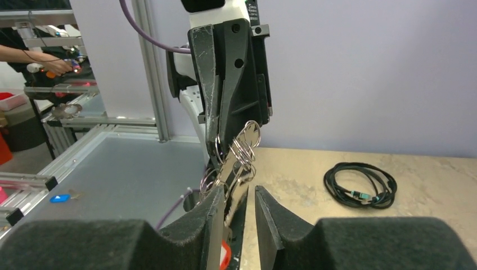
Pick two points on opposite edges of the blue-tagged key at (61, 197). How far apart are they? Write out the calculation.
Physical span ≈ 4.5 cm
Opposite edges: (50, 199), (69, 197)
Span in pixels = sqrt((69 - 50)^2 + (199 - 197)^2) = 19 px
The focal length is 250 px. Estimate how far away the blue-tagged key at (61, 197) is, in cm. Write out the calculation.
Distance = focal length * physical span / span in pixels = 250 * 4.5 / 19 = 59.2 cm
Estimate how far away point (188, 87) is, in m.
0.566
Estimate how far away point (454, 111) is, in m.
0.709
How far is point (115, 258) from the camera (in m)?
0.030
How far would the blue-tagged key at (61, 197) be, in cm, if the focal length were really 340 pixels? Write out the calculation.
Distance = focal length * physical span / span in pixels = 340 * 4.5 / 19 = 80.5 cm
